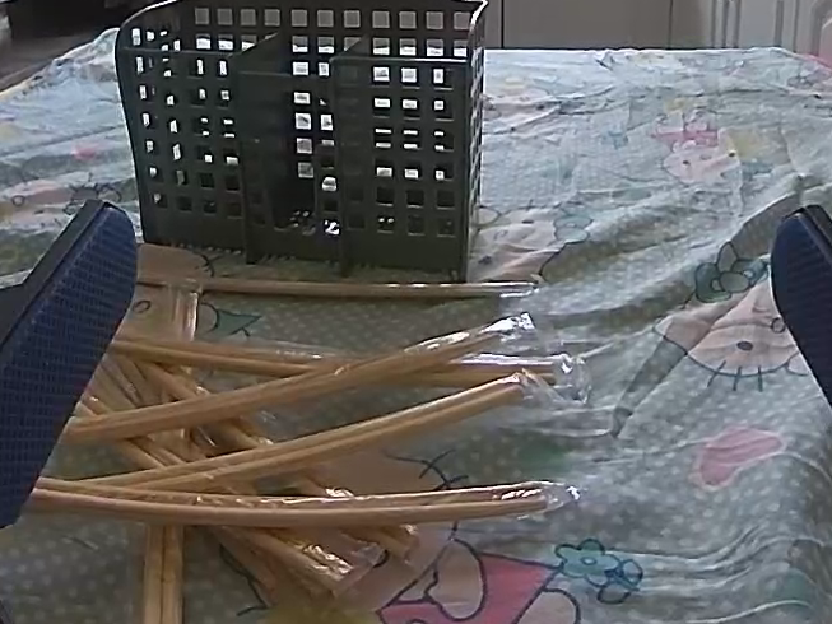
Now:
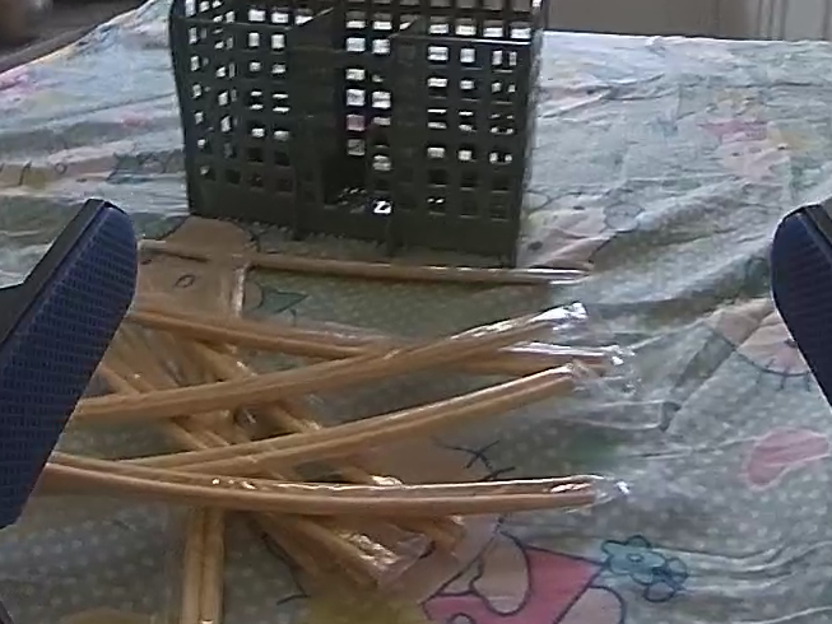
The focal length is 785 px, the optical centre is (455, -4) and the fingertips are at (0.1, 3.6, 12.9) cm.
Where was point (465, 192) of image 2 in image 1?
[413, 210]
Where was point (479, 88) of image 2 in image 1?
[422, 107]
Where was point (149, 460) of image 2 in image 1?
[108, 479]
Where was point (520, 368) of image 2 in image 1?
[470, 379]
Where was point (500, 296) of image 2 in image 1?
[451, 310]
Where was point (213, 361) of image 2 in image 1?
[169, 382]
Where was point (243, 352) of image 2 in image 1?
[198, 373]
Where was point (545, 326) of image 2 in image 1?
[494, 337]
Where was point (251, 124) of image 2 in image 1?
[201, 150]
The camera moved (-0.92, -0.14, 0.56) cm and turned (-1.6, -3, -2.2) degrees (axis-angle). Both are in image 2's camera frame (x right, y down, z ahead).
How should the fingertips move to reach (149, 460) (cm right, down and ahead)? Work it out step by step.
In image 1: (108, 479)
Lens distortion: too large to triangulate
Depth ~ 18.4 cm
Right of the camera ~ -8.8 cm
Down from the camera ~ 13.4 cm
From the fingertips = (right, down, depth) - fingertips = (-8.8, 13.4, 18.4) - (0.1, 3.6, 12.9) = (-8.9, 9.8, 5.5) cm
Between the fingers? no
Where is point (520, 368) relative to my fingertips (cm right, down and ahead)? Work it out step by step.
In image 1: (470, 379)
Lens distortion: too large to triangulate
Depth ~ 25.5 cm
Right of the camera ~ 2.3 cm
Down from the camera ~ 13.2 cm
From the fingertips = (right, down, depth) - fingertips = (2.3, 13.2, 25.5) - (0.1, 3.6, 12.9) = (2.2, 9.6, 12.6) cm
Between the fingers? no
